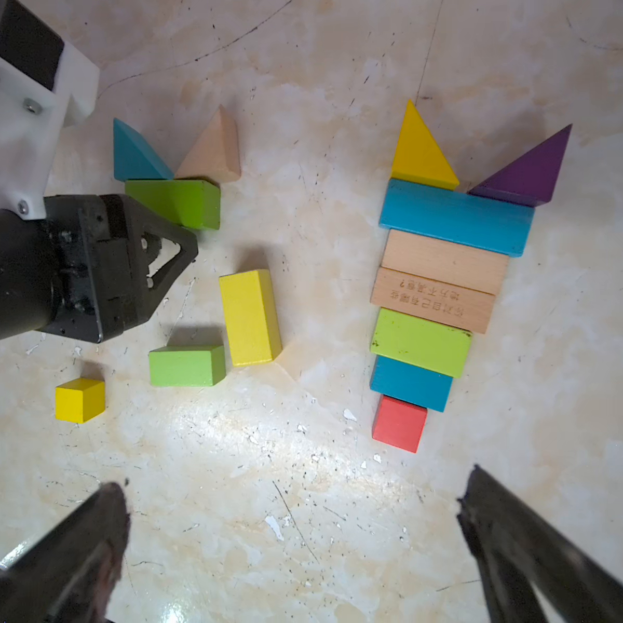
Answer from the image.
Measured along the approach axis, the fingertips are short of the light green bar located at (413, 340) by 13.6cm.
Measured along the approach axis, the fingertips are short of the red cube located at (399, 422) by 11.7cm.
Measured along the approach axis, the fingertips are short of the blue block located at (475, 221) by 15.8cm.
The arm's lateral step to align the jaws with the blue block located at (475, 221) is 11.2cm right.
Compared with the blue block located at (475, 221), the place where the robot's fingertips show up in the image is lower.
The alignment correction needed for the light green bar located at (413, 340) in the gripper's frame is 7.7cm right and 3.9cm down.
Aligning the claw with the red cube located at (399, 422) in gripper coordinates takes 6.9cm right and 8.8cm down.
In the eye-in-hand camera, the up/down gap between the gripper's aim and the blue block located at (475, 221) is 3.1cm up.
